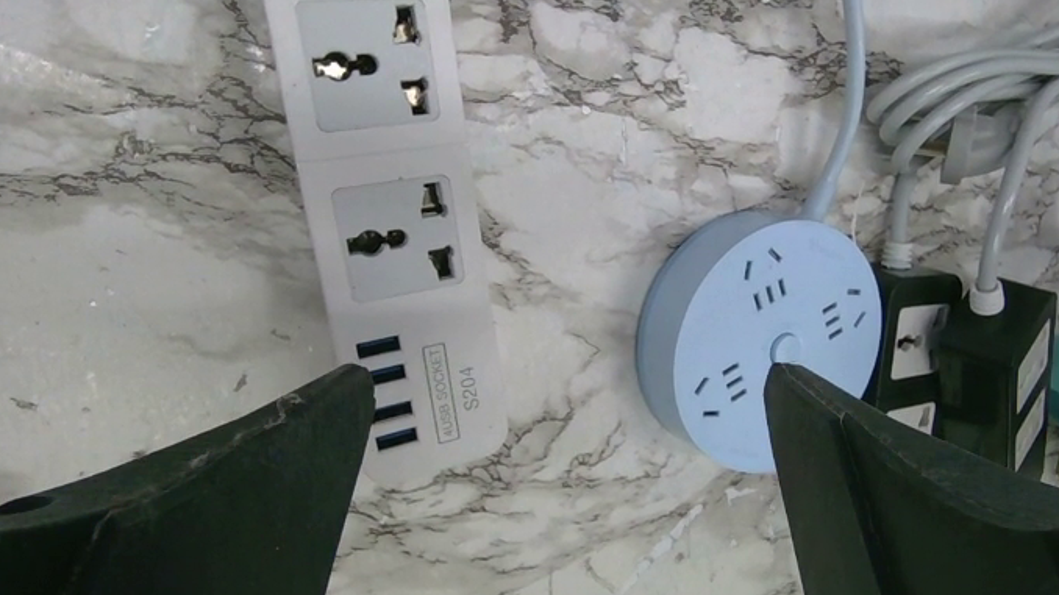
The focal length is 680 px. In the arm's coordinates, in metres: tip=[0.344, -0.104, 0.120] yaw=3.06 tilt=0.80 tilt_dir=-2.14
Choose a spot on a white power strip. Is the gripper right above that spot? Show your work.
White power strip: at (388, 210)
Going straight down, the gripper lands at: (476, 314)
Gap right in the image ≈ -0.026 m
Gap up in the image ≈ 0.034 m
Image right, in the arm's axes = (cos(yaw), sin(yaw)) = (cos(3.06), sin(3.06)) = (-0.997, 0.082)
Image up, in the arm's axes = (-sin(yaw), cos(yaw)) = (-0.082, -0.997)
Move = gap right * image right + gap up * image up = -0.026 * (-0.997, 0.082) + 0.034 * (-0.082, -0.997) = (0.023, -0.036) m
New position = tip + move = (0.344, -0.104) + (0.023, -0.036) = (0.367, -0.140) m
Distance to move = sqrt(0.023^2 + (-0.036)^2) = 0.043 m
Lined up (within 0.02 m)? 0.043 >= 0.02, so no
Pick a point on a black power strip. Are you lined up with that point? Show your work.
Black power strip: at (1031, 383)
Going straight down, the gripper lands at: (476, 314)
Gap right in the image ≈ 0.247 m
Gap up in the image ≈ -0.049 m
Image right, in the arm's axes = (cos(yaw), sin(yaw)) = (cos(3.06), sin(3.06)) = (-0.997, 0.082)
Image up, in the arm's axes = (-sin(yaw), cos(yaw)) = (-0.082, -0.997)
Move = gap right * image right + gap up * image up = 0.247 * (-0.997, 0.082) + (-0.049) * (-0.082, -0.997) = (-0.242, 0.069) m
New position = tip + move = (0.344, -0.104) + (-0.242, 0.069) = (0.102, -0.035) m
Distance to move = sqrt((-0.242)^2 + 0.069^2) = 0.252 m
Lined up (within 0.02 m)? 0.252 >= 0.02, so no
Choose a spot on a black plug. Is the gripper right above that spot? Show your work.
Black plug: at (981, 344)
Going straight down, the gripper lands at: (476, 314)
Gap right in the image ≈ 0.212 m
Gap up in the image ≈ -0.028 m
Image right, in the arm's axes = (cos(yaw), sin(yaw)) = (cos(3.06), sin(3.06)) = (-0.997, 0.082)
Image up, in the arm's axes = (-sin(yaw), cos(yaw)) = (-0.082, -0.997)
Move = gap right * image right + gap up * image up = 0.212 * (-0.997, 0.082) + (-0.028) * (-0.082, -0.997) = (-0.209, 0.045) m
New position = tip + move = (0.344, -0.104) + (-0.209, 0.045) = (0.135, -0.059) m
Distance to move = sqrt((-0.209)^2 + 0.045^2) = 0.214 m
Lined up (within 0.02 m)? 0.214 >= 0.02, so no
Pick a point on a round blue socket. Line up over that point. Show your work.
Round blue socket: at (763, 336)
Going straight down, the gripper lands at: (476, 314)
Gap right in the image ≈ 0.117 m
Gap up in the image ≈ -0.021 m
Image right, in the arm's axes = (cos(yaw), sin(yaw)) = (cos(3.06), sin(3.06)) = (-0.997, 0.082)
Image up, in the arm's axes = (-sin(yaw), cos(yaw)) = (-0.082, -0.997)
Move = gap right * image right + gap up * image up = 0.117 * (-0.997, 0.082) + (-0.021) * (-0.082, -0.997) = (-0.115, 0.031) m
New position = tip + move = (0.344, -0.104) + (-0.115, 0.031) = (0.229, -0.073) m
Distance to move = sqrt((-0.115)^2 + 0.031^2) = 0.119 m
Lined up before the move (within 0.02 m)? 0.119 >= 0.02, so no
